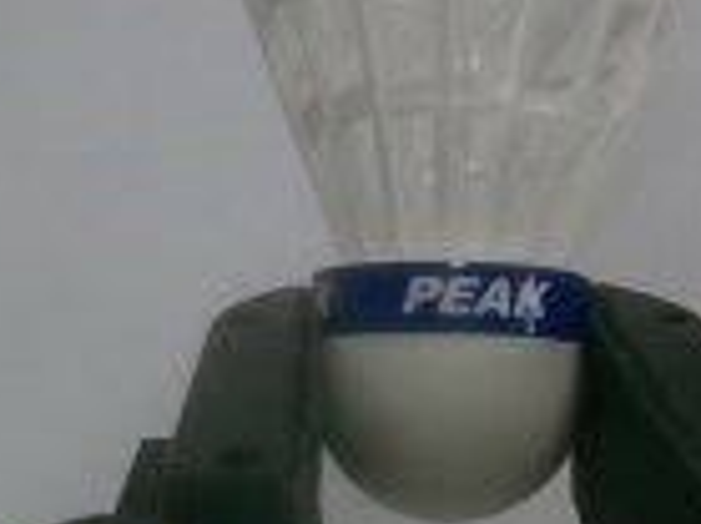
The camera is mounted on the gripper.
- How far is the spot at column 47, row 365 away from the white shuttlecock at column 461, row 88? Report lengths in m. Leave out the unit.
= 0.211
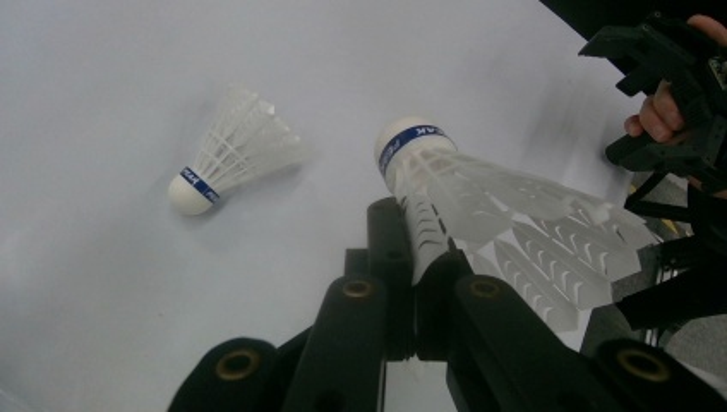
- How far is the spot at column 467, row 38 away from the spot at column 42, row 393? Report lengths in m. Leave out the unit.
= 0.411
